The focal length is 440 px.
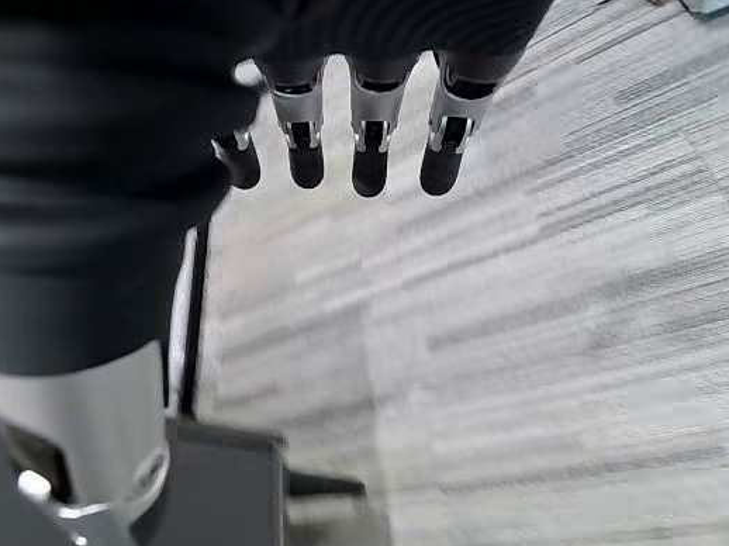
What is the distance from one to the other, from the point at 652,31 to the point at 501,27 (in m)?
0.893

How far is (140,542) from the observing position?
0.122m

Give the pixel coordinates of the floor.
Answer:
(584, 352)

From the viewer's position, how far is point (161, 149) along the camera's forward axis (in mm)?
63

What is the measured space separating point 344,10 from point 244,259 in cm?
106.1

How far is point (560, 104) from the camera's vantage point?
0.805 meters

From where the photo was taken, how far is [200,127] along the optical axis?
0.067 metres

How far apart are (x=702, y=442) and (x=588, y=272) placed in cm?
24.8

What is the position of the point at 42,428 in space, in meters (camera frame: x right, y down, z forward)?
(-0.061, 0.030, 0.080)

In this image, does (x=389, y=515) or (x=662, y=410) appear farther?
(x=389, y=515)

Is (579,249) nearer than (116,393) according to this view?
No

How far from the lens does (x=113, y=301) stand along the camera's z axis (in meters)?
0.083

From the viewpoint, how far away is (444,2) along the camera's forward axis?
0.260 feet

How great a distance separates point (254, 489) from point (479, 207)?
584 mm

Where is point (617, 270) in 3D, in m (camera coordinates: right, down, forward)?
(0.351, -0.002, 0.646)

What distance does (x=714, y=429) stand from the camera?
0.521m

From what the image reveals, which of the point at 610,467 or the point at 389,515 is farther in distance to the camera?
the point at 389,515

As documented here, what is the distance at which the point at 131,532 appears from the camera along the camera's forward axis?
0.372 ft
